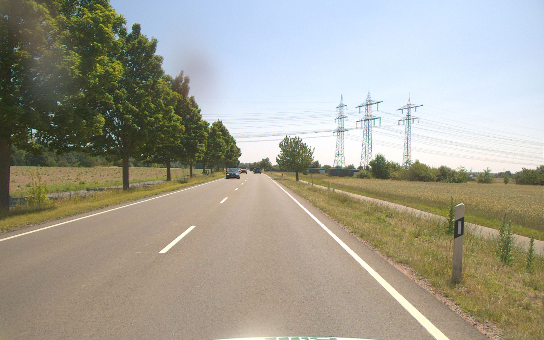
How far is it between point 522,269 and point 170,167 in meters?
42.1

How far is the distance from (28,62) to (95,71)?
2854 millimetres

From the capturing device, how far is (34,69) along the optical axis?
13.7 m

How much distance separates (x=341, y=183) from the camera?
68.8m

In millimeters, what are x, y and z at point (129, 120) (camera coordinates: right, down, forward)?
(-9150, -2753, 28382)

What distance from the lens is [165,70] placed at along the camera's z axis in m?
31.4

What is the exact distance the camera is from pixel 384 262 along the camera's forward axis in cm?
766

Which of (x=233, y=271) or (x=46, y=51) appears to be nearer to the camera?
(x=233, y=271)

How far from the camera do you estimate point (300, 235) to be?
35.3 feet

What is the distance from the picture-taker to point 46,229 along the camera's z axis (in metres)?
11.3

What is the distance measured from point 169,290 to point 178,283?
0.33 meters

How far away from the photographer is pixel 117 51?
59.3ft

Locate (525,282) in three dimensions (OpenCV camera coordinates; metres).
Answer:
(3.96, 1.74, 7.26)

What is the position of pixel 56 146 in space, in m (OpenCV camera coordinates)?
(-8.26, -0.72, 17.17)

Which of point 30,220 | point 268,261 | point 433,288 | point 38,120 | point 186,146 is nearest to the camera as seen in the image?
point 433,288

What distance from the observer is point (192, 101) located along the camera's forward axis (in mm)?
47707

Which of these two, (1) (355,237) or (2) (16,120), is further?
(2) (16,120)

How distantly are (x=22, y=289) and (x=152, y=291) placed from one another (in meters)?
1.67

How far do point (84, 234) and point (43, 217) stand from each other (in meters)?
4.03

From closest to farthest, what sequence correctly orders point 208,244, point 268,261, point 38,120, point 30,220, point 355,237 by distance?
point 268,261 < point 208,244 < point 355,237 < point 30,220 < point 38,120

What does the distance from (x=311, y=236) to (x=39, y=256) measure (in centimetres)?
556

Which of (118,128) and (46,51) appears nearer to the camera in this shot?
(46,51)

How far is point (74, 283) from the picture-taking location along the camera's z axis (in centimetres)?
609
